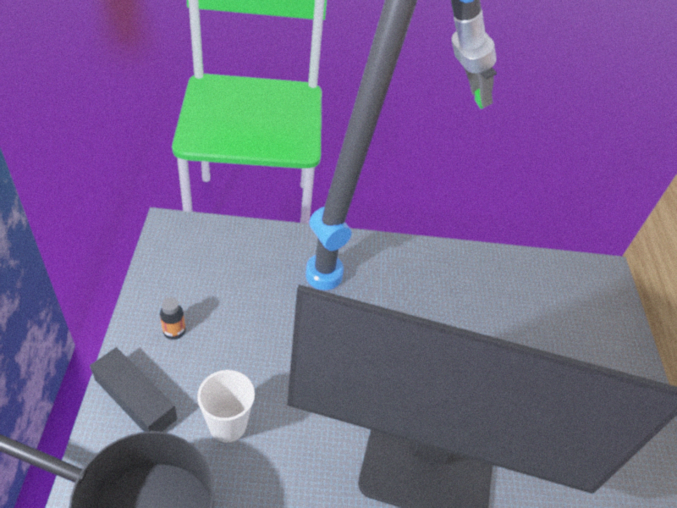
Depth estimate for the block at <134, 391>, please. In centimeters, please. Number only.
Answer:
108.2
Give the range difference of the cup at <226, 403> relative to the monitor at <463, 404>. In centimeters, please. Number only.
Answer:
19.1
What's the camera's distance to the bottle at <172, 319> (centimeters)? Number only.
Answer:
117.0
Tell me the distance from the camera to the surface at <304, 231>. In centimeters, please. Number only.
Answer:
144.0
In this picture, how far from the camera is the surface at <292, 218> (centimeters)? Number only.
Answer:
236.4
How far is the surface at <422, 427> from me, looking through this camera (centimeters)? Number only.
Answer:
100.3
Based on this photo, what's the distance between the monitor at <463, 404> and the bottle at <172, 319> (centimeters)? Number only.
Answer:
55.6
